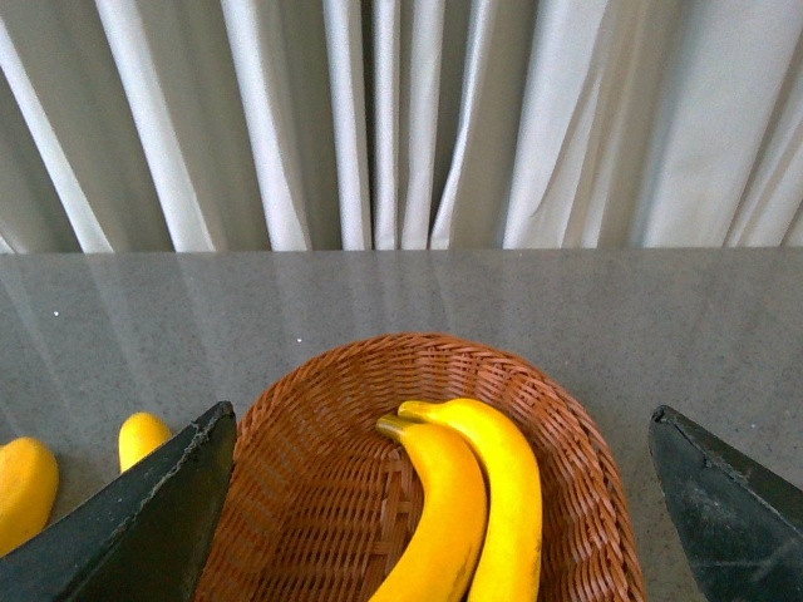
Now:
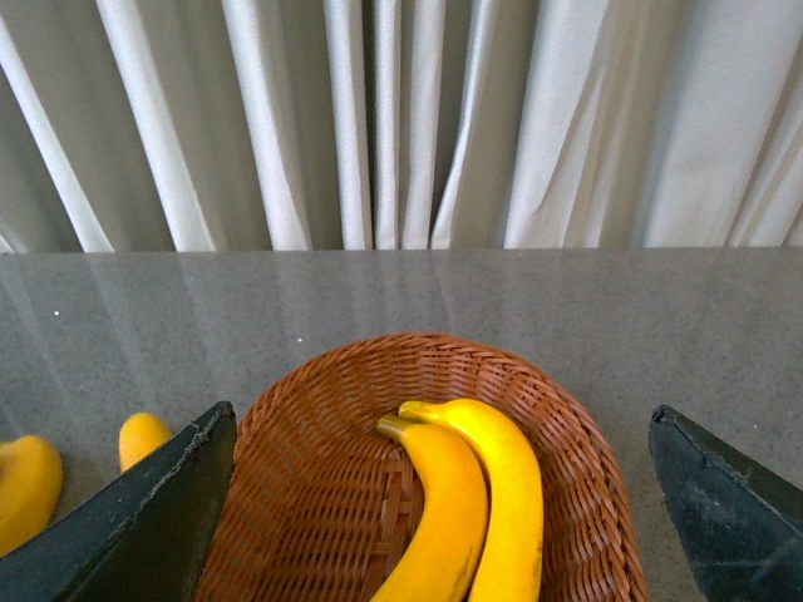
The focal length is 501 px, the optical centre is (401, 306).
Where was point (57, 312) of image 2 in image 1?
[56, 313]
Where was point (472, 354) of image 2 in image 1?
[471, 354]
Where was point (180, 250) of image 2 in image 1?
[179, 250]
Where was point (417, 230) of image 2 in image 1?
[416, 230]
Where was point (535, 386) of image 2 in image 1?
[534, 386]
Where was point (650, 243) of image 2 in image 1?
[649, 244]
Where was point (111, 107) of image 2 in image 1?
[110, 107]
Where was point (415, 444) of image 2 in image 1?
[415, 444]
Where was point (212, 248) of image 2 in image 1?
[212, 249]
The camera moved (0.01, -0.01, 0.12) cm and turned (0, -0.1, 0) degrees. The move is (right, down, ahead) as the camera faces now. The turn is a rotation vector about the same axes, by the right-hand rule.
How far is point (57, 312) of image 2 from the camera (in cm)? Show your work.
Match in image 1: (56, 313)
Lens distortion: small
With the camera's turn undone = (56, 313) rotated by (0, 0.1, 0) degrees = (57, 313)
Disparity in y = 313 − 312 = 1 px, too small to triangulate
Depth ≈ 56.2 cm
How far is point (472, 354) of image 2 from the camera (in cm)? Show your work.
Match in image 1: (471, 354)
Lens distortion: small
With the camera's turn undone = (471, 354) rotated by (0, 0.1, 0) degrees = (472, 354)
Disparity in x = 472 − 472 = 0 px, too small to triangulate
Depth ≈ 38.6 cm
